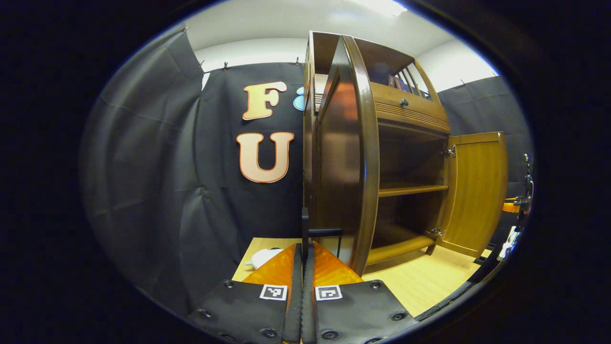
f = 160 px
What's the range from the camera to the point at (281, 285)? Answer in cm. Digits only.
6.1
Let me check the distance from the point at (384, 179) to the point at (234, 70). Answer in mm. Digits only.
1294
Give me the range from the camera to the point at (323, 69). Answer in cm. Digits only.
70.4
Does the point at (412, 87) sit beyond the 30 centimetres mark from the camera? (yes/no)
yes
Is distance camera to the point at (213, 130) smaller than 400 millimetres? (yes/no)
no
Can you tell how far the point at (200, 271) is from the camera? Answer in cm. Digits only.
55.6
